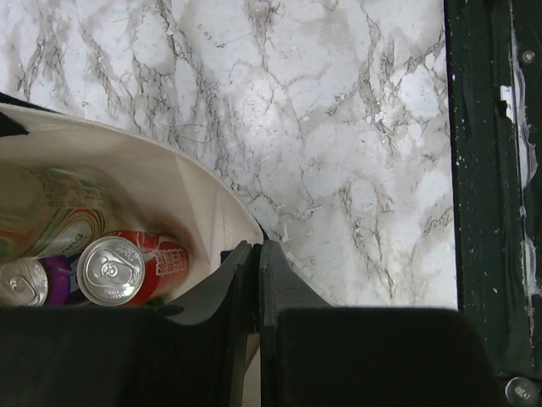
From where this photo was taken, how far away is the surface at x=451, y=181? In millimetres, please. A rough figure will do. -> 345
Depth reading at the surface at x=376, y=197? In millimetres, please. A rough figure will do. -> 353
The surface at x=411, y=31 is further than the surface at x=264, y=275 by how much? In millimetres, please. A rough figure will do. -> 257
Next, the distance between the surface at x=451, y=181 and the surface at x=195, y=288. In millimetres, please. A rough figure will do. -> 332
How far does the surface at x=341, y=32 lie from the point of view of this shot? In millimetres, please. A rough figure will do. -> 368
